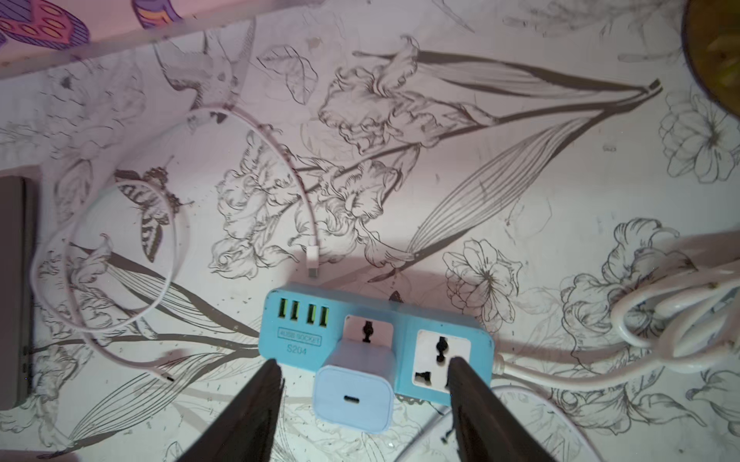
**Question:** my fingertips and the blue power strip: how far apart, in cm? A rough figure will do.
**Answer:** 10 centimeters

